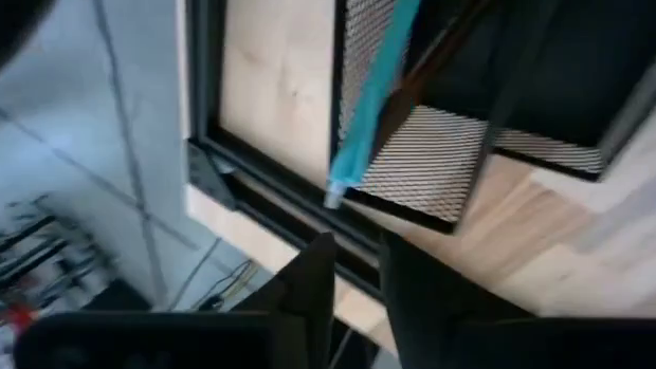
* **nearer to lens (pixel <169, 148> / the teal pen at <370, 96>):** The teal pen at <370, 96>.
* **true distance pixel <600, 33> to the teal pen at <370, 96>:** 11.3 centimetres.
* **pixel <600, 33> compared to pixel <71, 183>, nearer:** Pixel <600, 33>.
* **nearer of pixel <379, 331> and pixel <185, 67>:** Pixel <185, 67>.
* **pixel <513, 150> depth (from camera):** 17.5 centimetres.
